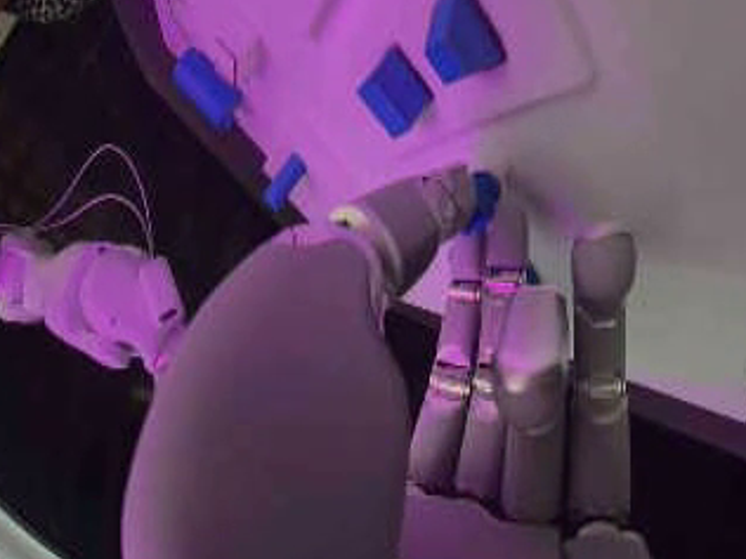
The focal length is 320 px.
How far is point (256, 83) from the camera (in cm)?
20.8
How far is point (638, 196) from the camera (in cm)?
8.5
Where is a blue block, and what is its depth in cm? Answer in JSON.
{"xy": [461, 41], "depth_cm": 7.1}
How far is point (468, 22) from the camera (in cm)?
7.1
